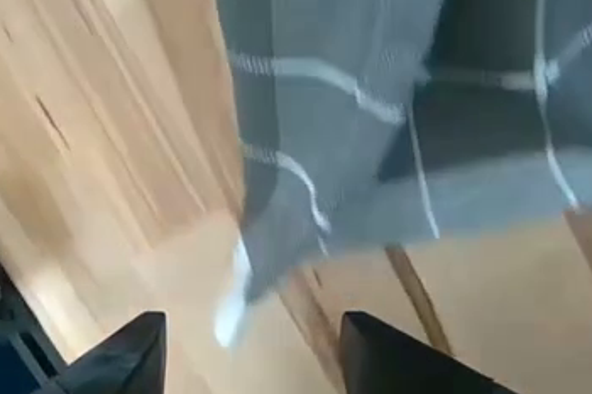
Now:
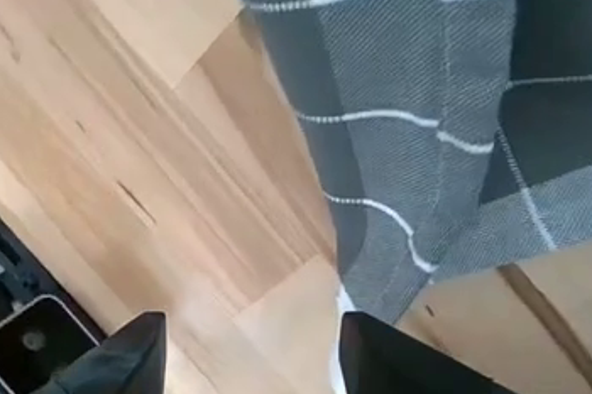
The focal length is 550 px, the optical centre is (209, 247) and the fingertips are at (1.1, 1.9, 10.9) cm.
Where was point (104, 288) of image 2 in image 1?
[2, 209]
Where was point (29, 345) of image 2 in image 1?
out of view
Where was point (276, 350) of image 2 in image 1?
[169, 299]
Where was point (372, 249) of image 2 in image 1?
[277, 210]
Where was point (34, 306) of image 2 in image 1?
out of view
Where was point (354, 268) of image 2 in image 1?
[256, 226]
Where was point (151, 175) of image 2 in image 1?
[73, 98]
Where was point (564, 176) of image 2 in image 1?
[456, 168]
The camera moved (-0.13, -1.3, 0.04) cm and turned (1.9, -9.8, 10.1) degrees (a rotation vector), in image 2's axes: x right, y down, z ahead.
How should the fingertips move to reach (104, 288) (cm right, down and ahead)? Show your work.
In image 1: (2, 209)
Lens distortion: small
With the camera's turn undone = (2, 209) rotated by (-1.9, 9.8, -10.1) degrees = (102, 256)
Shift in y = 256 − 288 = -32 px
Pixels from centre = 256 − 247 = 9 px
Depth = (focal length × move down − pixels from centre × move ahead) ÷ shift = (550 × (-1.3) − 9 × 0.04) ÷ (-32) = (-715 − 0.36) ÷ (-32) = -715.36 ÷ (-32) = 22.4 cm
Right of the camera = (x − centre x) × depth ÷ focal length = (104 − 209) × 22.4 ÷ 550 = -4.3 cm
Down from the camera = (y − centre y) × depth ÷ focal length = (288 − 247) × 22.4 ÷ 550 = 1.7 cm
Offset = (right, down, depth) − fingertips = (-4.3, 1.7, 22.4) − (1.1, 1.9, 10.9) = (-5.4, -0.2, 11.5) cm
Between the fingers? no
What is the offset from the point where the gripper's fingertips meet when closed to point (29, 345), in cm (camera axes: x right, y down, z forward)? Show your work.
In image 1: out of view, so can't triangulate
Estimated depth ≈ 20.2 cm
Right of the camera = (x − centre x) × depth ÷ focal length = (29 − 209) × 20.2 ÷ 550 = -6.6 cm
Down from the camera = (y − centre y) × depth ÷ focal length = (345 − 247) × 20.2 ÷ 550 = 3.6 cm
Offset = (right, down, depth) − fingertips = (-6.6, 3.6, 20.2) − (1.1, 1.9, 10.9) = (-7.7, 1.7, 9.3) cm
Between the fingers? no
